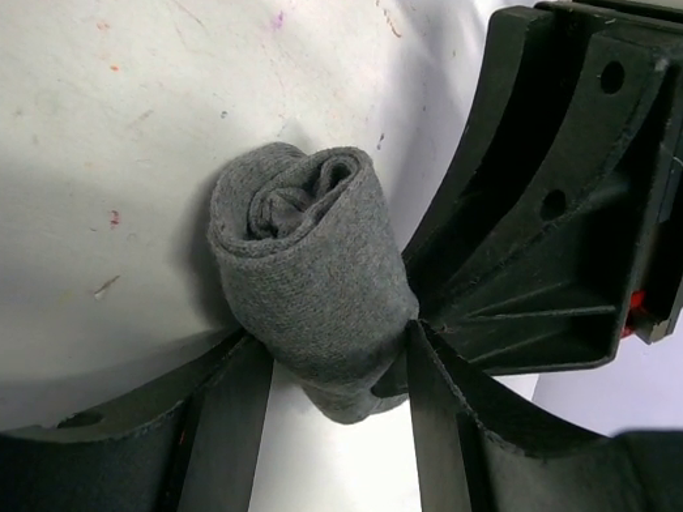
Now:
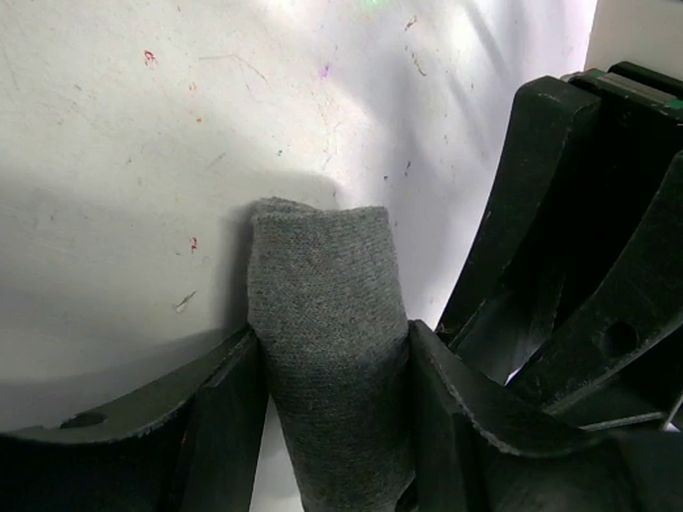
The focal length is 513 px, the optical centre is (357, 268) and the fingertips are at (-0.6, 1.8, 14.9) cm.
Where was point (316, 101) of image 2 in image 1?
[268, 55]
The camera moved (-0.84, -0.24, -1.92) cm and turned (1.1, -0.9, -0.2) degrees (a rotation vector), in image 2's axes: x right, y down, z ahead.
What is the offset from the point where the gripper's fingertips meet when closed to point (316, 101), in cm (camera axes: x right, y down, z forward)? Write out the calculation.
Match in image 1: (268, 55)
Lens distortion: small
Corrected for the turn = (268, 55) rotated by (-1.1, 0.9, 0.2) degrees = (278, 67)
Shift in x = 278 - 316 = -38 px
Pixels from centre = 278 - 357 = -79 px
Depth = (focal length * move right - pixels from centre * move ahead) / shift = (513 * (-0.84) - (-79) * (-1.92)) / (-38) = (-430.92 - 151.68) / (-38) = -582.6 / (-38) = 15.3 cm
Right of the camera = (x - centre x) * depth / focal length = (316 - 357) * 15.3 / 513 = -1.2 cm
Down from the camera = (y - centre y) * depth / focal length = (101 - 268) * 15.3 / 513 = -5.0 cm
Offset = (right, down, depth) - fingertips = (-1.2, -5.0, 15.3) - (-0.6, 1.8, 14.9) = (-0.6, -6.8, 0.4) cm
Between the fingers? no
